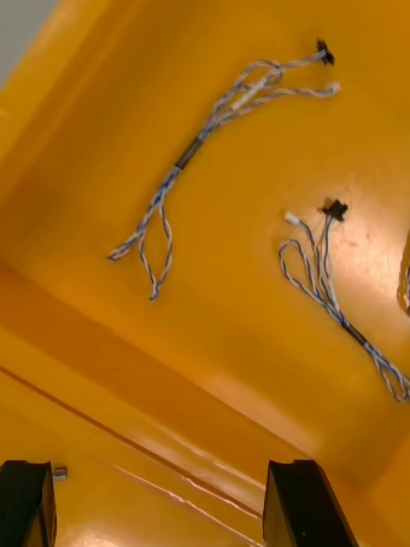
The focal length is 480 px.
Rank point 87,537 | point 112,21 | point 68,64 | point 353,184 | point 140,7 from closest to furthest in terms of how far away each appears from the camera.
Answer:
point 68,64 < point 112,21 < point 140,7 < point 353,184 < point 87,537

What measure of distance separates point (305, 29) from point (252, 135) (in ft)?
0.211

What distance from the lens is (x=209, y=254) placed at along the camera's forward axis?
0.908ft

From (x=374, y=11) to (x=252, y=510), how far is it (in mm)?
275

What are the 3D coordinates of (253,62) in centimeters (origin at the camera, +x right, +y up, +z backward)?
(2.7, 11.5, -25.6)

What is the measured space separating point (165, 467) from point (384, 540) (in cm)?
14.8

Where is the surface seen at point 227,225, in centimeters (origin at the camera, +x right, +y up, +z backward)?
(1.2, 2.8, -27.5)

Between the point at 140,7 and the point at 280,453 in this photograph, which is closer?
the point at 140,7

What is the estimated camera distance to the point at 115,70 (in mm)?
241

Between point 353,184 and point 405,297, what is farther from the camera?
point 405,297

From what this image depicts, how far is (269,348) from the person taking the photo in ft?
0.987

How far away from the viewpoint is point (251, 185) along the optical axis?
27.2 cm

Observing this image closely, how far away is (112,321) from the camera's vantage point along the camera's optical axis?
10.79 inches

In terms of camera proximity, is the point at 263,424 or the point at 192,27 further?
the point at 263,424

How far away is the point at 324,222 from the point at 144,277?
0.111m

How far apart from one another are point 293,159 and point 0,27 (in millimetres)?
173

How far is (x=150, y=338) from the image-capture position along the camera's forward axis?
0.282 meters

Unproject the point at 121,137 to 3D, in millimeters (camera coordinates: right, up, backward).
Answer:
(-45, 74, -250)

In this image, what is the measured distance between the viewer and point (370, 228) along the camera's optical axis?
0.295 m

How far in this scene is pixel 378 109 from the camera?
278mm

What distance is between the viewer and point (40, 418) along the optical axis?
212mm

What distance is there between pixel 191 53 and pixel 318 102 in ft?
0.254

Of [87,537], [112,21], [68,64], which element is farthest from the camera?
[87,537]
